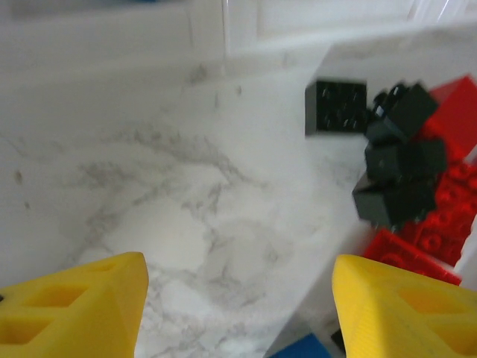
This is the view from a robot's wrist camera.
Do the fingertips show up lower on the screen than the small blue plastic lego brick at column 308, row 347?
No
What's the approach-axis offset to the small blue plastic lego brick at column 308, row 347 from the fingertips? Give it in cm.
About 3.5 centimeters
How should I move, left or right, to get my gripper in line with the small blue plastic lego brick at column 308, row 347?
Right
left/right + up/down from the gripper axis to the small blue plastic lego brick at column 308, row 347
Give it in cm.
Right: 4.2 centimeters, then down: 10.4 centimeters
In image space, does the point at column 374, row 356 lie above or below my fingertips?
Below
